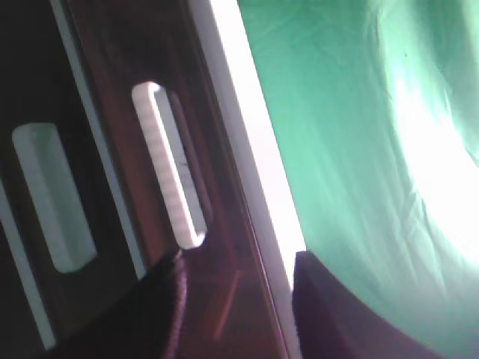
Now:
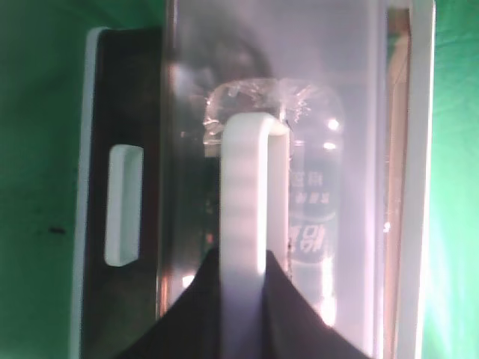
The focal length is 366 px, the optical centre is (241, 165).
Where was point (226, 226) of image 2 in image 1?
moved
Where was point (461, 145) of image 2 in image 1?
[317, 52]
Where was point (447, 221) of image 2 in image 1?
[324, 131]
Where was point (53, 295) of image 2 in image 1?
out of view
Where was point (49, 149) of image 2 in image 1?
out of view
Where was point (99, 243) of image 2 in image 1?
out of view
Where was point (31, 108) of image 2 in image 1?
out of view
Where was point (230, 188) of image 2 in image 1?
moved
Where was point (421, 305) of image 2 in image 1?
[272, 222]
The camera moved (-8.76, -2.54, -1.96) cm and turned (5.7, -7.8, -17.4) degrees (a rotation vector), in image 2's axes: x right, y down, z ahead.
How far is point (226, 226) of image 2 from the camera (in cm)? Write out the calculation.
In image 1: it moved, so can't triangulate
Depth by eye ≈ 9.6 cm
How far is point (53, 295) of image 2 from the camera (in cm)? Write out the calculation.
In image 1: out of view, so can't triangulate
Depth by eye ≈ 31.3 cm
